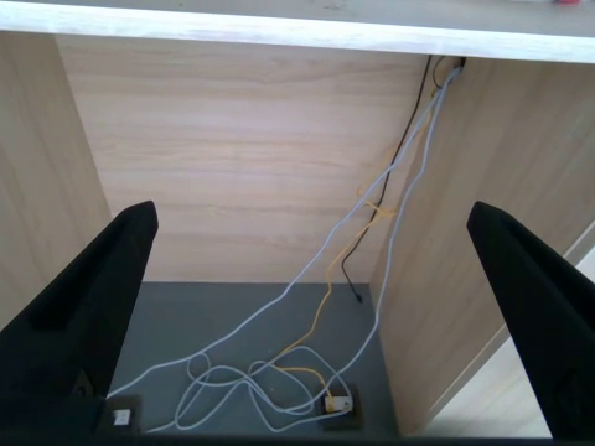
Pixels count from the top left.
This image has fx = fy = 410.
What distance separates point (x=593, y=247) from the camera?
(1) 0.81 m
(2) 0.47 m
(2)
How far away from the viewer does point (x=254, y=262) sit?
(1) 1.16 m
(2) 0.41 m
(3) 0.82 m
(4) 0.58 m
(1)
What depth would a depth sensor at the camera report for point (x=181, y=254)?
(1) 0.15 m
(2) 1.12 m
(3) 0.30 m
(4) 0.58 m
(2)
Identify the one closer to the camera: point (x=454, y=100) or point (x=506, y=269).
(1) point (x=506, y=269)
(2) point (x=454, y=100)
(1)
Where along the depth axis is point (x=531, y=157), counting from the camera?
(1) 1.16 m
(2) 0.57 m
(3) 2.34 m
(4) 4.74 m
(2)
